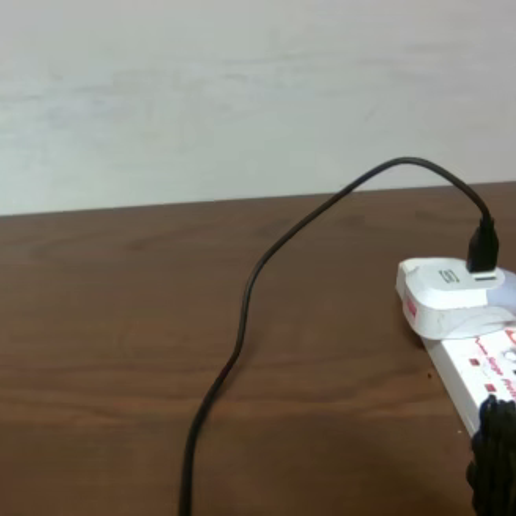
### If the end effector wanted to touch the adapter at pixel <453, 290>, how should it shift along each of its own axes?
Right by 151 millimetres, down by 66 millimetres, forward by 216 millimetres

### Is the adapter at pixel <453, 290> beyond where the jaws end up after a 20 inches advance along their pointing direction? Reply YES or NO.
NO

